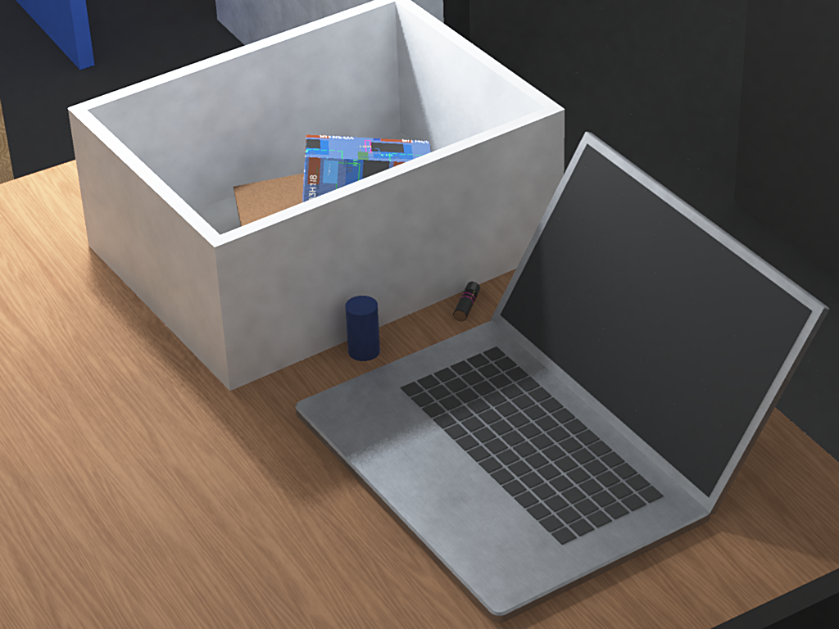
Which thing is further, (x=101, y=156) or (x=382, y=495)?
(x=101, y=156)

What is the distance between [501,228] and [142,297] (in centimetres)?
37.0

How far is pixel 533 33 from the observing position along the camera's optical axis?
4.437 metres

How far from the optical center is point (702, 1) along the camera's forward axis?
4.522 metres

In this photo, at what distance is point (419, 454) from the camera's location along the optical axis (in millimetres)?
1986

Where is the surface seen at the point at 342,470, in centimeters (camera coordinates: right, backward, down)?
(-7.1, -198.9, 14.3)

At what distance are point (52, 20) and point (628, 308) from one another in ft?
8.699

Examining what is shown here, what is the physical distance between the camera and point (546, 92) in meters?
4.249

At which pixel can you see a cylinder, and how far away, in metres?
[362,328], 2.092 metres

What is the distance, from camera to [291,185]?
2.270 metres

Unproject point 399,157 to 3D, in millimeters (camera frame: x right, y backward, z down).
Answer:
(-20, -2180, -158)

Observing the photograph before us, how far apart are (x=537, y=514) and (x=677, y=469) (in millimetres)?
136

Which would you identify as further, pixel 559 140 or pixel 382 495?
pixel 559 140

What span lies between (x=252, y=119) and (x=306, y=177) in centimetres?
17.0

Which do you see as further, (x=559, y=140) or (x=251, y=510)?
(x=559, y=140)

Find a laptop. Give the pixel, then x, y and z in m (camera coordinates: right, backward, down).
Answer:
[579, 394], at (0.151, -2.044, 0.075)

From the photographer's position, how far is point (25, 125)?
4210mm

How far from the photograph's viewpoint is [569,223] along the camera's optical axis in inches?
82.03

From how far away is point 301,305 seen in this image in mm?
2083
